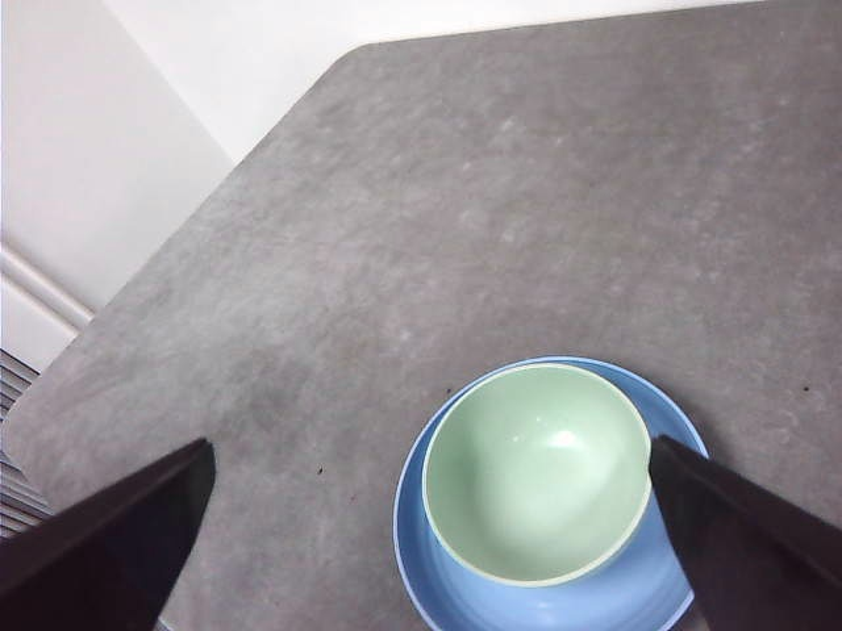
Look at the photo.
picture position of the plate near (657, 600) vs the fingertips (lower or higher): lower
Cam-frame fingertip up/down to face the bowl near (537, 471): down
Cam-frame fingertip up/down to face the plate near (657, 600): down
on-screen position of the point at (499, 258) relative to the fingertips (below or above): above
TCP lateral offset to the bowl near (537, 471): 7.0 cm right
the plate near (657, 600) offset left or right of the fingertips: 12.2 cm right
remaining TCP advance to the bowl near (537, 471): 22.7 cm
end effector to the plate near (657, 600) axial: 14.1 cm
